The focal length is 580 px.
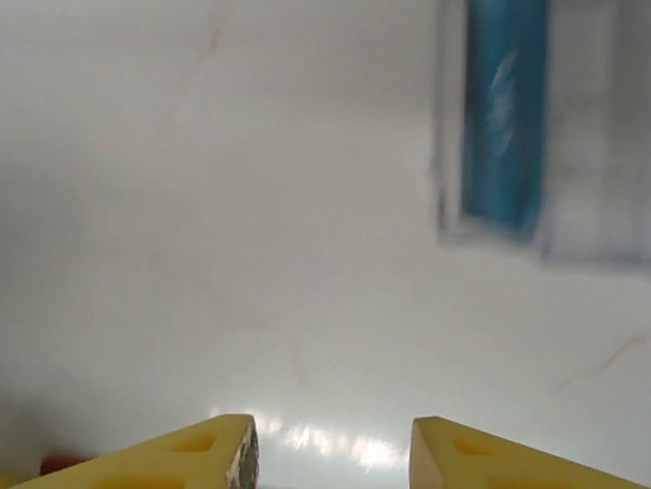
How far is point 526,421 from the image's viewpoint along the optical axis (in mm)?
184

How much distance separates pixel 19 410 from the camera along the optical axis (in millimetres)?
244

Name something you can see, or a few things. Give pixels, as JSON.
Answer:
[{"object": "blue card", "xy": [505, 74]}]

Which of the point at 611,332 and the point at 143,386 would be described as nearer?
the point at 611,332

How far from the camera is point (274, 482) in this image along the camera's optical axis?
0.21m

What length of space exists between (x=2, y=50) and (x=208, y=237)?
0.11 meters

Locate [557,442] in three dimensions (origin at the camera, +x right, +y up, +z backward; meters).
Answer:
(0.073, -0.062, -0.182)

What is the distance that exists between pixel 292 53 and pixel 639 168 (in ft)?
0.36

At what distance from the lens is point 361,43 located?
181 mm

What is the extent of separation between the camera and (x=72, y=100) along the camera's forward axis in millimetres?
214

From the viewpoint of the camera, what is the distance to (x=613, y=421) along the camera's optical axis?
176 mm

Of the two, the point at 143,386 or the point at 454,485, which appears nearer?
the point at 454,485

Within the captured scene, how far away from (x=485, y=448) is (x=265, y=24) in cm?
15.4

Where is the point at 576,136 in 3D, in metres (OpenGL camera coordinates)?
(0.073, 0.032, -0.167)

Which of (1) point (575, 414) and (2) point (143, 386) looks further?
(2) point (143, 386)

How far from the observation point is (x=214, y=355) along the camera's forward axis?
0.21 metres

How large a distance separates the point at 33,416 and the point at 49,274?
63 mm

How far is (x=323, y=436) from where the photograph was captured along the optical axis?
0.675ft
